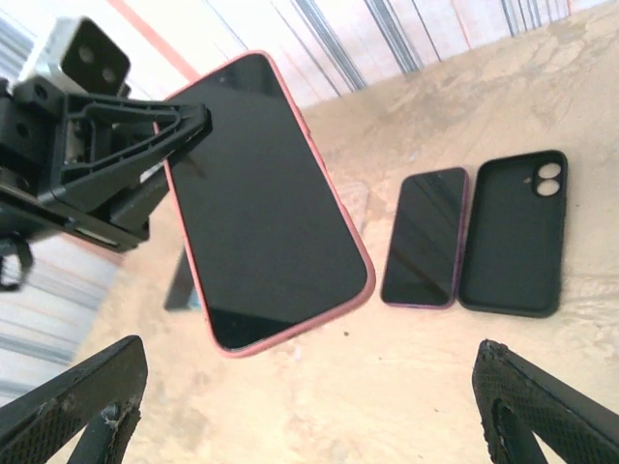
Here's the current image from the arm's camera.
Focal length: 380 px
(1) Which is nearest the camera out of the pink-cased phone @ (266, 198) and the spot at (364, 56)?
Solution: the pink-cased phone @ (266, 198)
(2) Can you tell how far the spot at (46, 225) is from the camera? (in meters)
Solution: ~0.206m
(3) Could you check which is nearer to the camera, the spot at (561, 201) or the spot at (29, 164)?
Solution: the spot at (29, 164)
